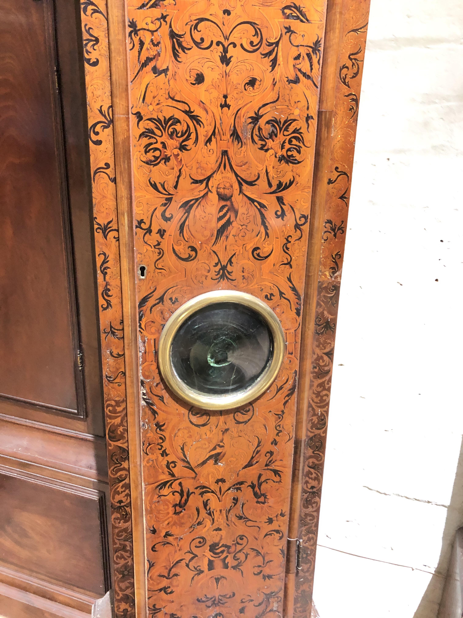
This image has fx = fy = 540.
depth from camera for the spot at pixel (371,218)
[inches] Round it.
The spot at pixel (371,218) appears at a camera distance of 26 inches.

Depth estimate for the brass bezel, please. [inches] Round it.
The estimated depth of the brass bezel from the camera is 23 inches.

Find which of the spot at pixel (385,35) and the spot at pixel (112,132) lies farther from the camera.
Looking at the spot at pixel (385,35) and the spot at pixel (112,132), the one further back is the spot at pixel (385,35).

